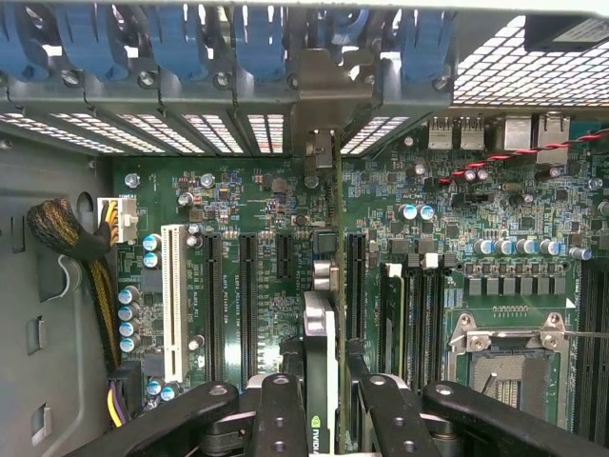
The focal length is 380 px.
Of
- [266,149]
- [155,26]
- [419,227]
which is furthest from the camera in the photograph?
[419,227]

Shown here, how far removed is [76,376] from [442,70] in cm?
20.6

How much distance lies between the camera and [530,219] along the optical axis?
22.1 cm

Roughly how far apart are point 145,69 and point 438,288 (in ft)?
0.609

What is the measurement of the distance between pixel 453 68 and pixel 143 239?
0.177m

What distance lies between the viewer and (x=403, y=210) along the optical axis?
8.35 inches

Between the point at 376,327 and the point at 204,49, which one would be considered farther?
the point at 376,327

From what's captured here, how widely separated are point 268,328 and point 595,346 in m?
0.199

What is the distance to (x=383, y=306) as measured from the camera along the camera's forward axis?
215 millimetres

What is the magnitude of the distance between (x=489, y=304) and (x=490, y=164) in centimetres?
8.3

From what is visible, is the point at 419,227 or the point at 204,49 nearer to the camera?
the point at 204,49

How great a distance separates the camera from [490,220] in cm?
22.0

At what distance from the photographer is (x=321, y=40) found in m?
0.099

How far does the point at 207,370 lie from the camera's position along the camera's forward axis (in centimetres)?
21.6

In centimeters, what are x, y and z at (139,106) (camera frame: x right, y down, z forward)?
(-4.7, -3.6, 10.6)

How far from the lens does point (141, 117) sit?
11.9cm

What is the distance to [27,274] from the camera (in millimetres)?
149

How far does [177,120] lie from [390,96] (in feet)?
0.226

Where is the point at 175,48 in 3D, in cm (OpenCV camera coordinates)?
(-3.0, -4.4, 8.8)

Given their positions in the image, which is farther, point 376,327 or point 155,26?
point 376,327

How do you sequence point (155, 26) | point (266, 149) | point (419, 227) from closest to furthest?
1. point (155, 26)
2. point (266, 149)
3. point (419, 227)

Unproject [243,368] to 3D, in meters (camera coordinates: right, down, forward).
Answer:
(-0.035, 0.079, 0.217)

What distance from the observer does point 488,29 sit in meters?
0.099
